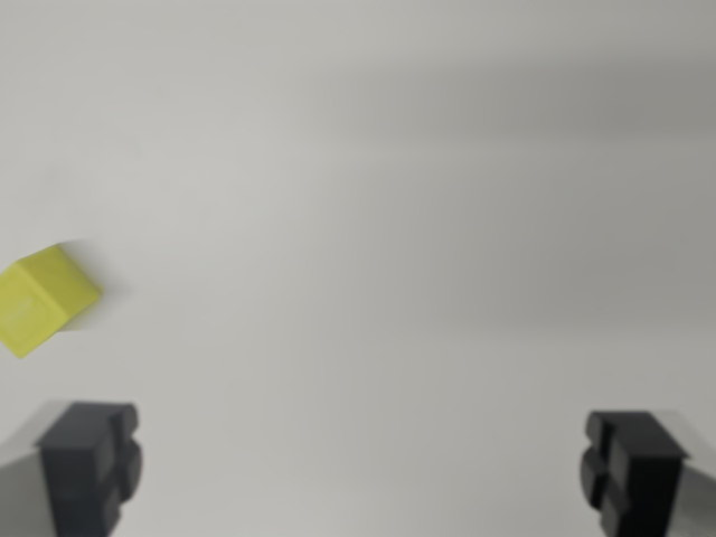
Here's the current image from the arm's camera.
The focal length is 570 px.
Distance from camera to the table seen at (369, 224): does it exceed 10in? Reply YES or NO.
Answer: YES
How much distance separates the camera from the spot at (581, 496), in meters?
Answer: 0.496m
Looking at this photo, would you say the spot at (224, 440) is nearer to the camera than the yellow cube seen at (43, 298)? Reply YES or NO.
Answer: NO
